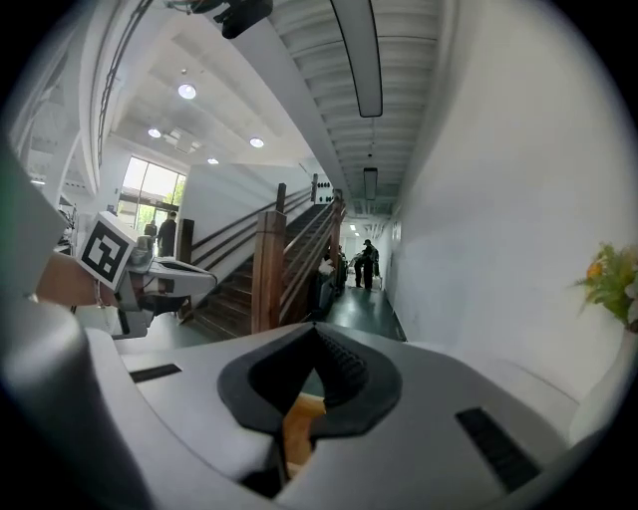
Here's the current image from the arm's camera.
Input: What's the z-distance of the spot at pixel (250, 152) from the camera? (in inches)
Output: Roughly 210.3 in.
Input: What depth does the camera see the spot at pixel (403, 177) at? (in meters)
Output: Roughly 2.432 m.
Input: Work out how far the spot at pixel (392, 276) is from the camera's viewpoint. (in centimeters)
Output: Roughly 308.8 cm.
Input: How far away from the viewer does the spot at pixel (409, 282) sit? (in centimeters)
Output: Roughly 184.7 cm.
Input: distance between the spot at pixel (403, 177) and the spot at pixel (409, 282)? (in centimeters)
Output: Roughly 190.8 cm.
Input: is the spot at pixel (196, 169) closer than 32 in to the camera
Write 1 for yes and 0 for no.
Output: 0
